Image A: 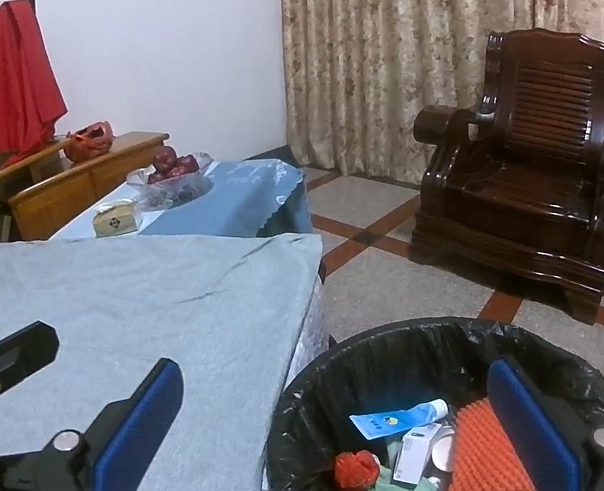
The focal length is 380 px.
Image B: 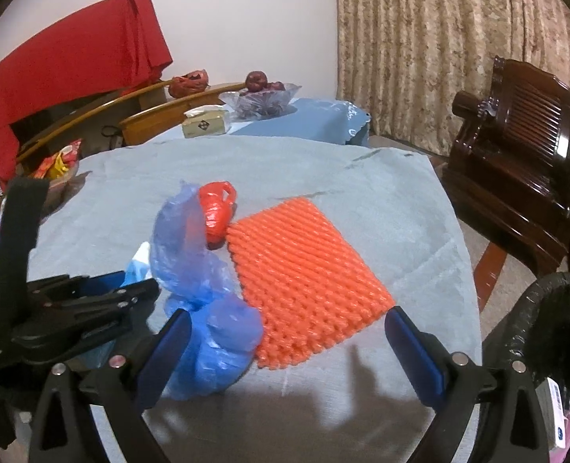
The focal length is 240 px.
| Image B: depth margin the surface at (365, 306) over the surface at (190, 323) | 0.04 m. |
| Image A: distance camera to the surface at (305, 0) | 2.25 m. |
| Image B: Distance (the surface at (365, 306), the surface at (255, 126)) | 0.59 m. |
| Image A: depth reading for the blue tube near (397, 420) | 0.42 m. |
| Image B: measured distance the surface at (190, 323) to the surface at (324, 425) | 0.10 m. |
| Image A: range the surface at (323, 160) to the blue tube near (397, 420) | 2.42 m. |
